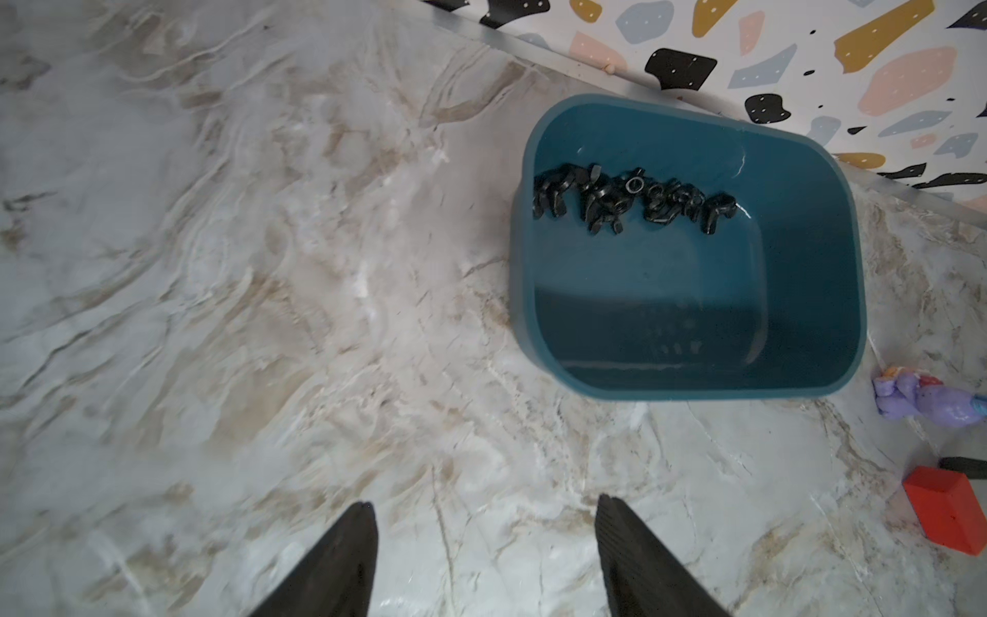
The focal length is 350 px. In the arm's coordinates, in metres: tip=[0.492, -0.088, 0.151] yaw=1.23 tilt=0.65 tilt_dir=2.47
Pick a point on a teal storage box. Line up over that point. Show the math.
Teal storage box: pixel (653, 313)
Where the gripper would land: (437, 435)
Error right in the image ≈ 0.164 m
Error up in the image ≈ 0.078 m
Image right, in the arm's axes = (cos(yaw), sin(yaw)) = (cos(1.23), sin(1.23)) = (0.334, 0.942)
Image up, in the arm's axes = (-sin(yaw), cos(yaw)) = (-0.942, 0.334)
Move = error right × image right + error up × image up = 0.164 × (0.334, 0.942) + 0.078 × (-0.942, 0.334) = (-0.019, 0.181) m
New position = tip + move = (0.492, -0.088) + (-0.019, 0.181) = (0.473, 0.093) m
Length of the move = √((-0.019)² + 0.181²) = 0.182 m
Already lined up (within 0.02 m)? 0.182 ≥ 0.02, so no
